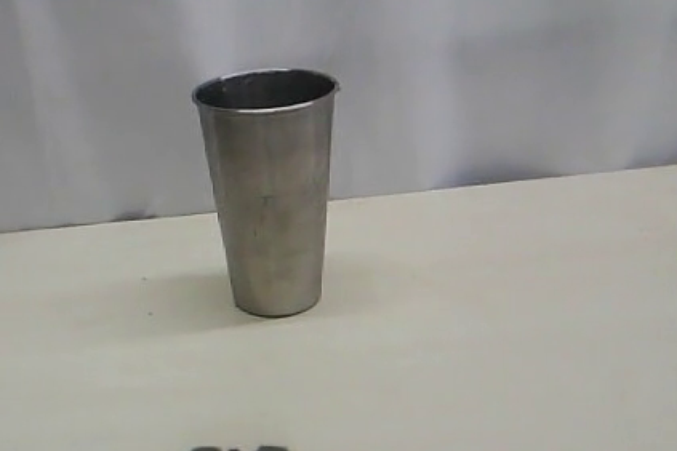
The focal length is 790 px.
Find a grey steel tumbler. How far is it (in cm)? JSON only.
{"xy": [264, 119], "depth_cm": 44.1}
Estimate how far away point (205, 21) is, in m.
0.598
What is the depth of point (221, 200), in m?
0.492
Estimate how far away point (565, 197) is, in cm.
64.3
